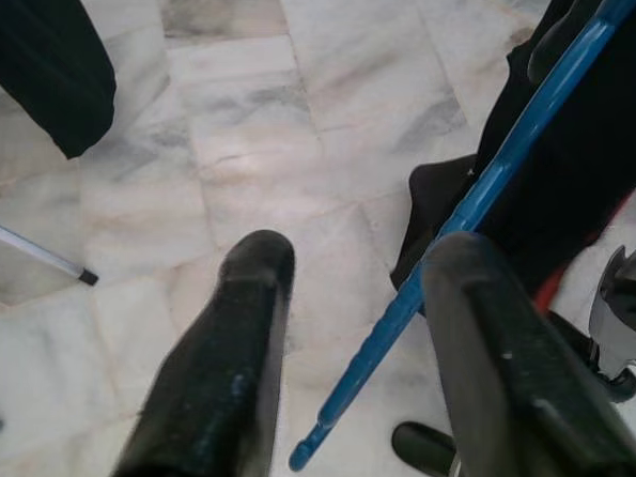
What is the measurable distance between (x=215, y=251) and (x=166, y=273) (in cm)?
11.1

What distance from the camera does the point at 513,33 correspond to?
1.036 metres

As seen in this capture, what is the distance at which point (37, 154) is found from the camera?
1038 mm

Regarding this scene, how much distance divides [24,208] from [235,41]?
0.652 m

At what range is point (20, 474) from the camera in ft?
2.571

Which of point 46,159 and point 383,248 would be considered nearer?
point 383,248

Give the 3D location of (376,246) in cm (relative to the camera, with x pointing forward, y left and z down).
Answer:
(88.1, -12.1, 1.7)

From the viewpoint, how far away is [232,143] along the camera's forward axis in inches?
39.30

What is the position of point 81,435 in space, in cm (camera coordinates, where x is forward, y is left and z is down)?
(79.8, 44.1, 36.9)

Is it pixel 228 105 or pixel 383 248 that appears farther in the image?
pixel 228 105

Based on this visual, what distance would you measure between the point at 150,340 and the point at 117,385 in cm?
10.1

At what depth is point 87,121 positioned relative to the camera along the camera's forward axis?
80.9cm

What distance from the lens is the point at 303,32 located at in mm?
1103

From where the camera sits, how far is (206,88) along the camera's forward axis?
106.2cm

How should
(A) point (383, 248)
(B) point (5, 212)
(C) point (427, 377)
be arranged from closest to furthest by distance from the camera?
(C) point (427, 377), (A) point (383, 248), (B) point (5, 212)

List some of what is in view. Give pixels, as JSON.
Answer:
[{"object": "blue bar", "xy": [462, 213]}]

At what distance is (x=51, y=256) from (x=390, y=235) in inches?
26.78

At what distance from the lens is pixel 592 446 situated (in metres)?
0.074
